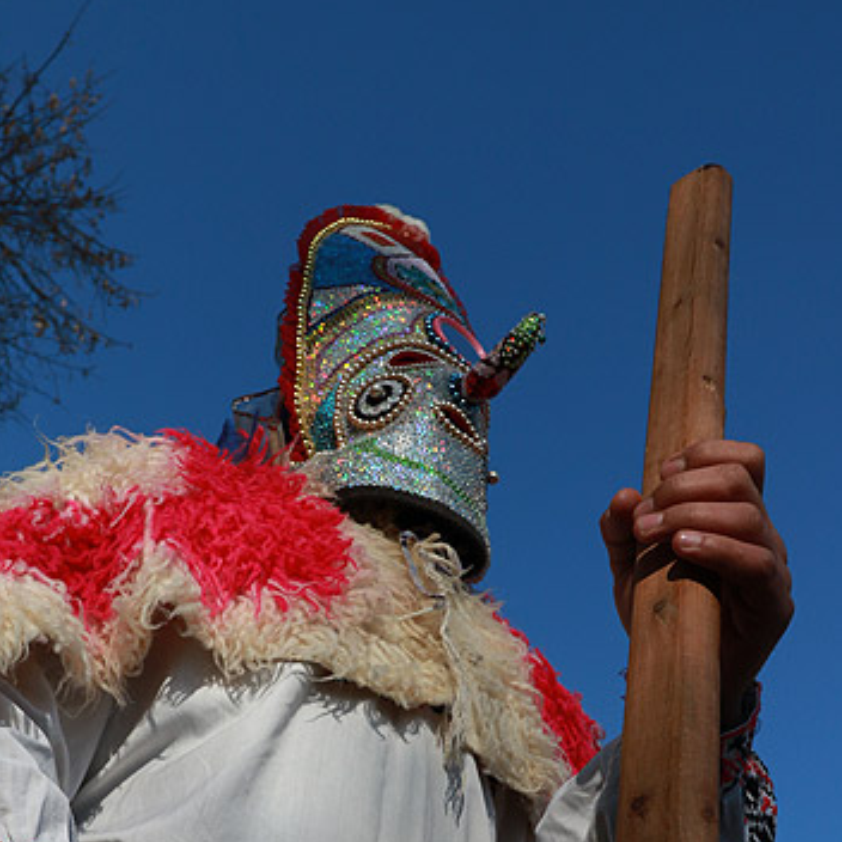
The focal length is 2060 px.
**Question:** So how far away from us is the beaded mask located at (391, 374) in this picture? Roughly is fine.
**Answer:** 209 cm.

